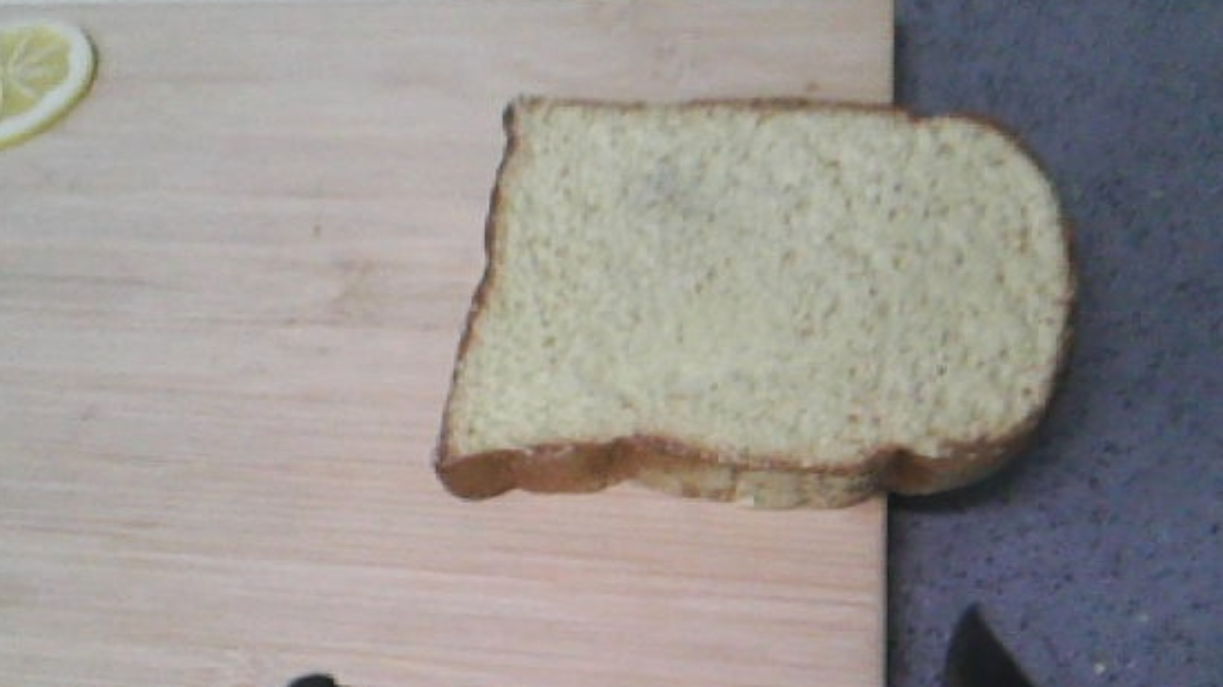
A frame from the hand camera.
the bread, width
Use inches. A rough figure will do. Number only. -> 5
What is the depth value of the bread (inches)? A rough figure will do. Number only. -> 10
